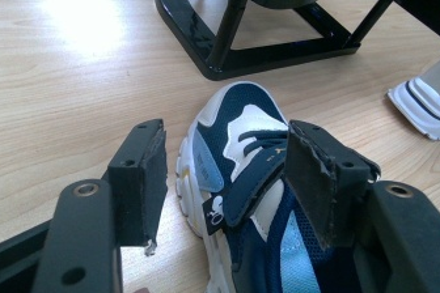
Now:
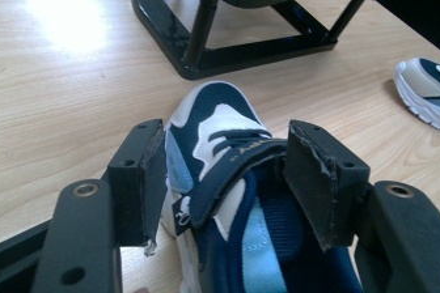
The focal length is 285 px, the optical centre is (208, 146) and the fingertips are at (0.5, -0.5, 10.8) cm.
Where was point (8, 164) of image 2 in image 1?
[38, 158]
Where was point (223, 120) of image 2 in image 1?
[251, 121]
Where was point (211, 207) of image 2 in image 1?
[248, 207]
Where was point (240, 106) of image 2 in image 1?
[268, 107]
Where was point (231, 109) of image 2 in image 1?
[259, 110]
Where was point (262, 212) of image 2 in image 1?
[294, 213]
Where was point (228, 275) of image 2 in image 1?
[267, 276]
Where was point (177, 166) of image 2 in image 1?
[206, 166]
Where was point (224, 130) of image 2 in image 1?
[254, 130]
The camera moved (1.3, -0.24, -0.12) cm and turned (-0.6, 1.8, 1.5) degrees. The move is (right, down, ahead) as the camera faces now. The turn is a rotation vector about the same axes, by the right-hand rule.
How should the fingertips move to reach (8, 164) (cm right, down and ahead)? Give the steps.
Match in image 1: (38, 158)
Lens distortion: small
Corrected for the turn = (38, 158) rotated by (0.6, -1.8, -1.5) degrees = (26, 160)
Parallax in x = 26 - 8 = 18 px
Pixels from centre = 26 - 208 = -182 px
Depth = (focal length × move right - pixels from centre × move ahead) / parallax = (285 × 1.3 - (-182) × (-0.12)) / 18 = (370.5 - 21.84) / 18 = 348.66 / 18 = 19.4 cm
Right of the camera ≈ -13.8 cm
Down from the camera ≈ 1.2 cm
From the fingertips = (right, down, depth) - fingertips = (-13.8, 1.2, 19.4) - (0.5, -0.5, 10.8) = (-14.3, 1.7, 8.6) cm
Between the fingers? no
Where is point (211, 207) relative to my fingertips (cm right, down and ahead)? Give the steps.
Match in image 1: (248, 207)
Lens distortion: small
Corrected for the turn = (248, 207) rotated by (0.6, -1.8, -1.5) degrees = (240, 203)
Parallax in x = 240 - 211 = 29 px
Pixels from centre = 240 - 208 = 32 px
Depth = (focal length × move right - pixels from centre × move ahead) / parallax = (285 × 1.3 - 32 × (-0.12)) / 29 = (370.5 - (-3.84)) / 29 = 374.34 / 29 = 12.9 cm
Right of the camera = (x - centre x) × depth / focal length = (211 - 208) × 12.9 / 285 = 0.1 cm
Down from the camera = (y - centre y) × depth / focal length = (207 - 146) × 12.9 / 285 = 2.8 cm
From the fingertips = (right, down, depth) - fingertips = (0.1, 2.8, 12.9) - (0.5, -0.5, 10.8) = (-0.4, 3.3, 2.1) cm
Between the fingers? no
